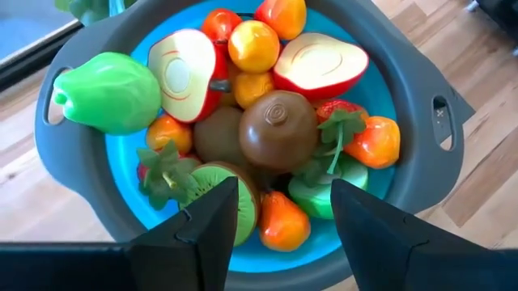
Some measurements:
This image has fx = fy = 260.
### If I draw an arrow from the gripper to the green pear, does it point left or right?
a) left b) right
a) left

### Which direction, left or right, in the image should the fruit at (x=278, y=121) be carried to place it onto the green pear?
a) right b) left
b) left

